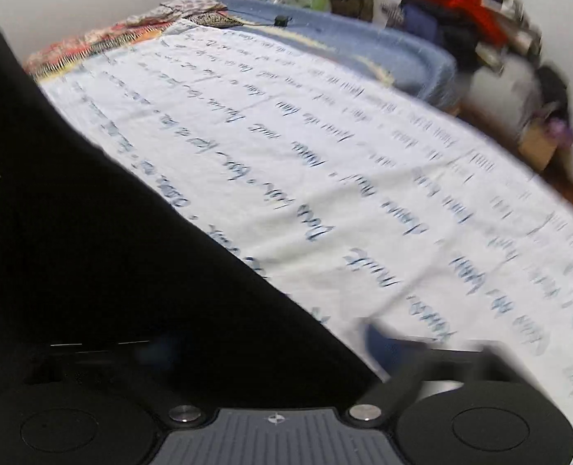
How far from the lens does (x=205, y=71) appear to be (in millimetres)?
484

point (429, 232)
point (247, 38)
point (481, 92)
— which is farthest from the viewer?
point (481, 92)

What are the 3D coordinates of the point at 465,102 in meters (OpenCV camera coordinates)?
(1.044, -0.778, 1.485)

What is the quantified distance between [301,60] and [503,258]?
1.629ft

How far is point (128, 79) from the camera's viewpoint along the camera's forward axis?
46.8cm

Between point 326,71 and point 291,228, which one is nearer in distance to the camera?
point 291,228

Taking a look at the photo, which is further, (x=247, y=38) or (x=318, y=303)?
(x=247, y=38)

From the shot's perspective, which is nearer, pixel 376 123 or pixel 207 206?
pixel 207 206

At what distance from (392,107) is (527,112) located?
1635 mm

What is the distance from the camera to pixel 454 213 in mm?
277

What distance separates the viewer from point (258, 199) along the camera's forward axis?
268mm

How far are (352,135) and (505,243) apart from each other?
0.693ft

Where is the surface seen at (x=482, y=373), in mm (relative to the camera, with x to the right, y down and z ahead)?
(56, 38, 68)

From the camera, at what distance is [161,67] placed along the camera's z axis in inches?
19.84

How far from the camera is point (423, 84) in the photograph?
0.744 metres

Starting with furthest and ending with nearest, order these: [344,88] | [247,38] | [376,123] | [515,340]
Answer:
1. [247,38]
2. [344,88]
3. [376,123]
4. [515,340]

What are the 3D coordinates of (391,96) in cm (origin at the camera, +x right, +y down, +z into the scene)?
(17.2, -22.6, 45.8)

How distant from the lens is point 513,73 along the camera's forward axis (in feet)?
4.170

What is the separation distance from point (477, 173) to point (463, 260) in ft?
0.526

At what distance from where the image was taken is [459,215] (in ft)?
0.907

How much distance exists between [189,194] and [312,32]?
3.317 ft

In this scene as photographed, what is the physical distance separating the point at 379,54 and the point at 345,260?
861mm

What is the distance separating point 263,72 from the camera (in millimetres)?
480
